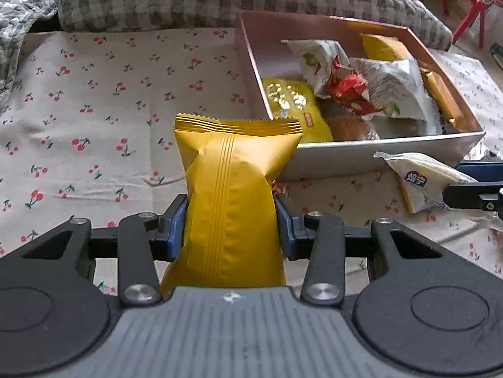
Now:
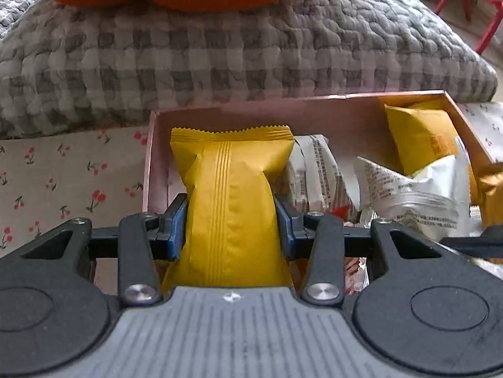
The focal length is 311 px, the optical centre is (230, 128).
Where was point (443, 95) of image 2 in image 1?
[406, 30]
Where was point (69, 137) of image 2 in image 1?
[164, 31]
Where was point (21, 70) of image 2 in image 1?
out of view
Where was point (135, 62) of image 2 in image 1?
out of view
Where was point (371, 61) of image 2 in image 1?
[360, 7]
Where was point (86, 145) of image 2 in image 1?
[179, 36]
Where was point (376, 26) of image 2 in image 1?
out of view
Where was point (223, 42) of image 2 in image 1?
out of view
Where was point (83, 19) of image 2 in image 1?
out of view
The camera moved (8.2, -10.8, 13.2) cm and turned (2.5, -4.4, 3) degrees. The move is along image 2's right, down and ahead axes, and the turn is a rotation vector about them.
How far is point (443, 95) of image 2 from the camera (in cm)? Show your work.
Match in image 1: (406, 30)
Lens distortion: too large to triangulate
Depth ≈ 23.0 cm
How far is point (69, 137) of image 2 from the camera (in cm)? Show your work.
Match in image 1: (164, 31)
Lens distortion: too large to triangulate
Depth ≈ 24.8 cm
